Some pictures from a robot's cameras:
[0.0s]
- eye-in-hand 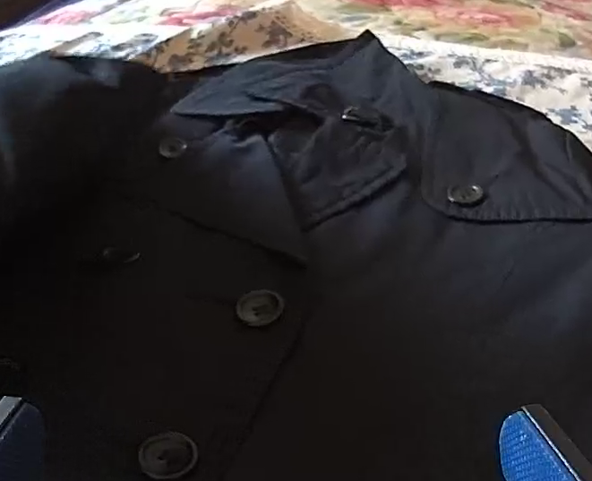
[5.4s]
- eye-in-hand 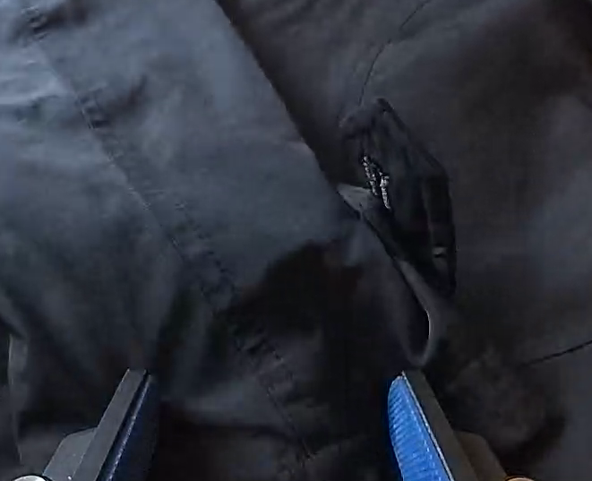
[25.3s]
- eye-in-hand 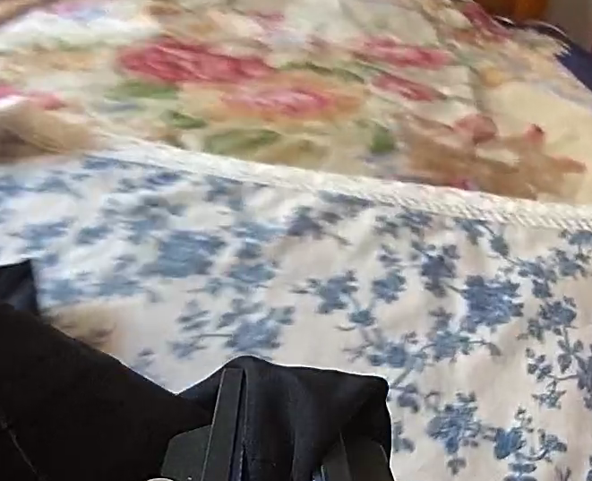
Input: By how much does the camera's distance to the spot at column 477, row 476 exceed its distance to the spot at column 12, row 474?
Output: 5.6 inches
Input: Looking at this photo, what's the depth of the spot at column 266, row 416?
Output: 3.8 inches
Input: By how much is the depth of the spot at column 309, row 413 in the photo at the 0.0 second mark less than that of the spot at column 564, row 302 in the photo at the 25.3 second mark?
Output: 6.9 inches
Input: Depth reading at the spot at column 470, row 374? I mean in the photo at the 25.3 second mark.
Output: 13.1 inches
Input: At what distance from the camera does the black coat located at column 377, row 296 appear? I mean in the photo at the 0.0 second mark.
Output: 11.0 inches
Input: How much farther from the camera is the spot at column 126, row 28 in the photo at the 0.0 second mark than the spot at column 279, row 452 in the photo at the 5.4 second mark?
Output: 25.1 inches
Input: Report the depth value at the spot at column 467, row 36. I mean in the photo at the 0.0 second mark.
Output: 26.9 inches
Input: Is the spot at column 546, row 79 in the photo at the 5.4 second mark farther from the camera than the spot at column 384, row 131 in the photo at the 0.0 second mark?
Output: No
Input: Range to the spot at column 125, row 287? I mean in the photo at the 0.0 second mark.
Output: 11.3 inches
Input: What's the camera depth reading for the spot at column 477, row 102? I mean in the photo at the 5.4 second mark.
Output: 7.1 inches
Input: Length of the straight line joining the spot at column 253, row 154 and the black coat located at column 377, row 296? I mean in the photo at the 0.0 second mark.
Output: 6.5 inches
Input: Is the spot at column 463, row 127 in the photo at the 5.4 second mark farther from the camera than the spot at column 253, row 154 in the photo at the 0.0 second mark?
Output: No
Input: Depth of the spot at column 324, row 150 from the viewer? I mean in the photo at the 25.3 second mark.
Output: 22.9 inches
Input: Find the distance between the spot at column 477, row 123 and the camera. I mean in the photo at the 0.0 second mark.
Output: 15.9 inches
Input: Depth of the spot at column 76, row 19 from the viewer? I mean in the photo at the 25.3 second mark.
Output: 37.2 inches
